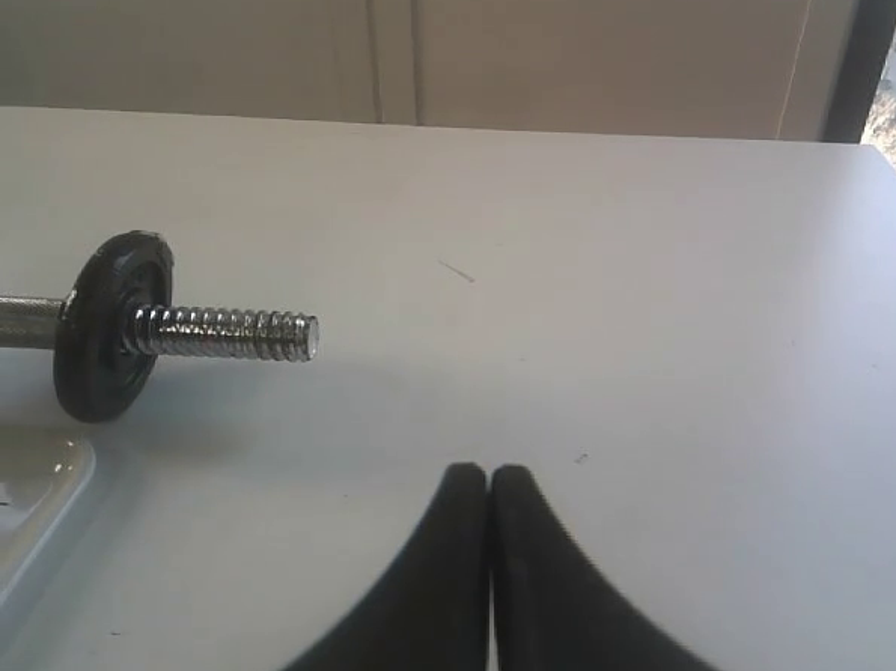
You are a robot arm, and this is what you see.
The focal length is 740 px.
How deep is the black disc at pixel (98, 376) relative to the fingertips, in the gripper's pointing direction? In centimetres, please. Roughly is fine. 18 cm
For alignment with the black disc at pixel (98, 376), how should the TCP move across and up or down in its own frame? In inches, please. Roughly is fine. 6 in to the left, then 2 in down
